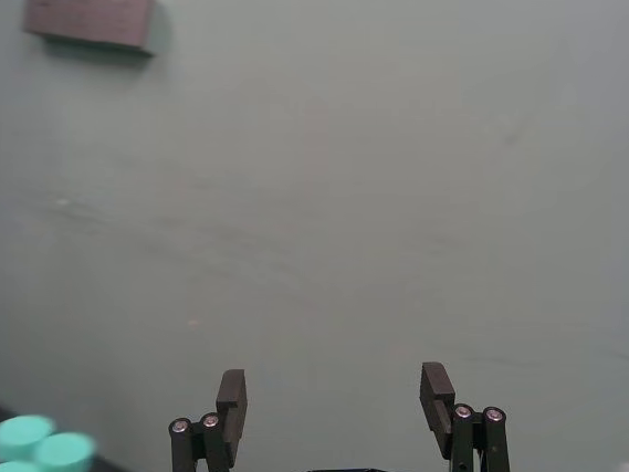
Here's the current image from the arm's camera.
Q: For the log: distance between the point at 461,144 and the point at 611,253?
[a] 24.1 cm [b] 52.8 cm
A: a
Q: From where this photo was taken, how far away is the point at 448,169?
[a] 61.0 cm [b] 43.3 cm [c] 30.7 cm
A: a
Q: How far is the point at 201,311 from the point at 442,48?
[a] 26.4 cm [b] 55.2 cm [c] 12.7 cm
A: b
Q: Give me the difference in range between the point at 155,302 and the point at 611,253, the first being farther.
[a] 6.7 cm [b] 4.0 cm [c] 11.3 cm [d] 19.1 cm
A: d
